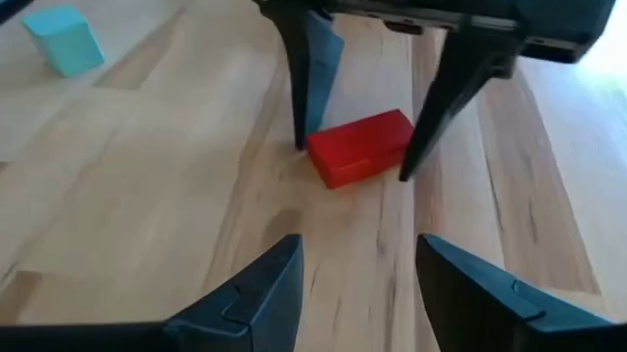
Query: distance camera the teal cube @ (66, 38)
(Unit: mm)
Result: About 240 mm
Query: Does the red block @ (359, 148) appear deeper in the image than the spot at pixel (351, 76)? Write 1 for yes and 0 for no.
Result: 0
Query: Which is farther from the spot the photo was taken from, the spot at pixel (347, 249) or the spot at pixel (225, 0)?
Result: The spot at pixel (225, 0)
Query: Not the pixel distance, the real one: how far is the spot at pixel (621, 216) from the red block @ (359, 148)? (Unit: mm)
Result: About 149 mm
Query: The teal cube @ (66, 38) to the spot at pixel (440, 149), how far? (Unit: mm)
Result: About 245 mm
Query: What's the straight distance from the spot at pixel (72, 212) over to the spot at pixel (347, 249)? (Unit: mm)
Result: About 138 mm
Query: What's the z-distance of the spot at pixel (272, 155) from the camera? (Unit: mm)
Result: About 215 mm
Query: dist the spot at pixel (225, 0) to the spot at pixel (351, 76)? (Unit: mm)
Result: About 150 mm
